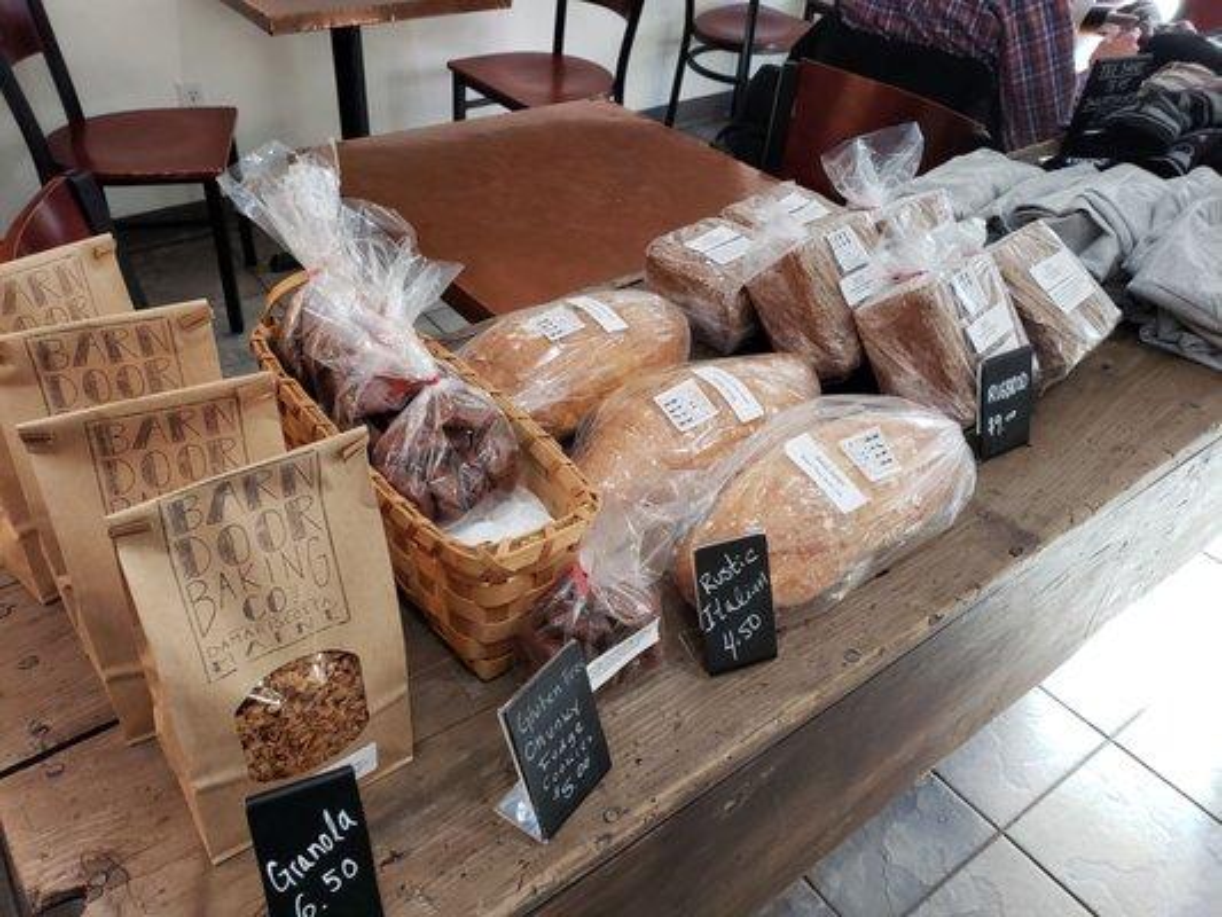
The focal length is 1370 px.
The longest measurement of the handwritten price tag at x=734, y=604 is around 8.0 centimetres.
The true width of the loaf of bread at x=835, y=494 is 12.4 centimetres.
In terms of distance to the camera, between the kraft paper bag of granola at x=269, y=631 and the handwritten price tag at x=734, y=604 the larger belongs to the handwritten price tag.
The handwritten price tag at x=734, y=604 has a width of 4.6 centimetres.
